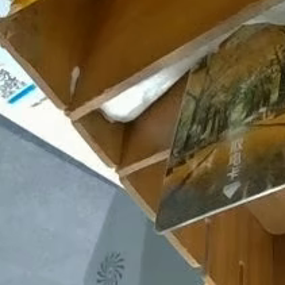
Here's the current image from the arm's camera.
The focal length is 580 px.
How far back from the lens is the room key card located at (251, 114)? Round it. From where the picture was taken, the room key card located at (251, 114) is about 6 inches away.
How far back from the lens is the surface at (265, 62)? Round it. From where the picture was taken, the surface at (265, 62) is about 6 inches away.
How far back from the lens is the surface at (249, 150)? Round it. From where the picture was taken, the surface at (249, 150) is about 5 inches away.
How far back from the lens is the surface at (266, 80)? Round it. From where the picture was taken, the surface at (266, 80) is about 6 inches away.
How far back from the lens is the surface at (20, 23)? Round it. From where the picture was taken, the surface at (20, 23) is about 7 inches away.
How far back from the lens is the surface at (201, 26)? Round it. From where the picture was taken, the surface at (201, 26) is about 6 inches away.
